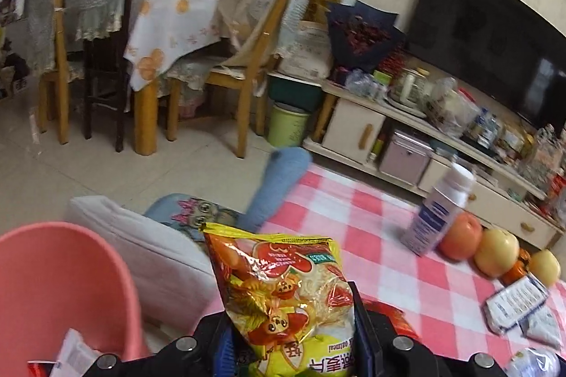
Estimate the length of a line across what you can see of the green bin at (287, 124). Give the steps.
Actual size ≈ 20.9 cm
Edge pixels: (269, 122), (304, 132)
Size in pixels = √((304 - 269)² + (132 - 122)²) = 36 px
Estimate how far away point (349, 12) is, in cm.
116.4
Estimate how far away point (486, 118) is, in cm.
128.0
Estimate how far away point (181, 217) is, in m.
0.579
